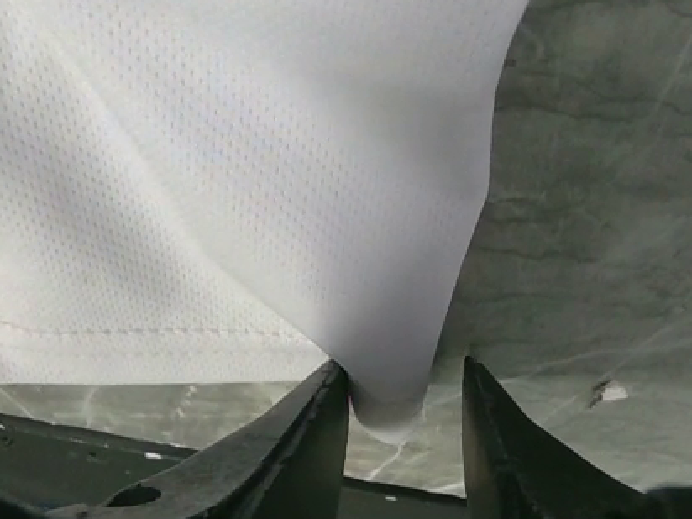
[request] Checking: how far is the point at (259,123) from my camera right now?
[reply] Its depth is about 105 mm.
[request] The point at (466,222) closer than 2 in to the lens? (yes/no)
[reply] no
